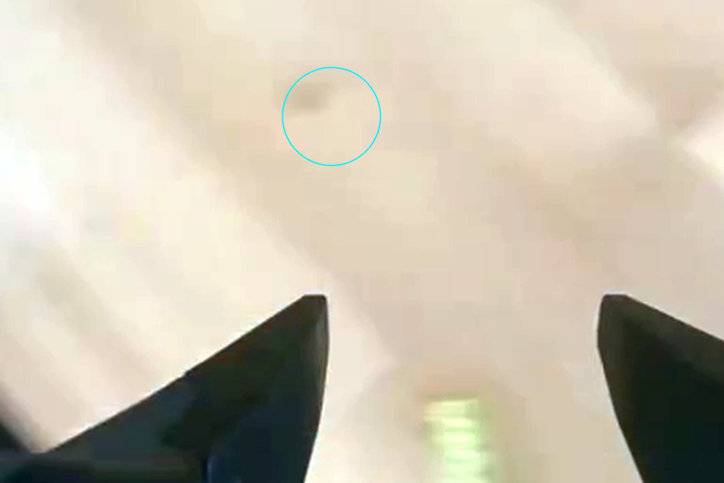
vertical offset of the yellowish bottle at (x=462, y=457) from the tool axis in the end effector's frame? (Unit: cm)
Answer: Roughly 13.4 cm down.
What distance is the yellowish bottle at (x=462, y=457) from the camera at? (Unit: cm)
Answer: Somewhere near 26.2 cm.
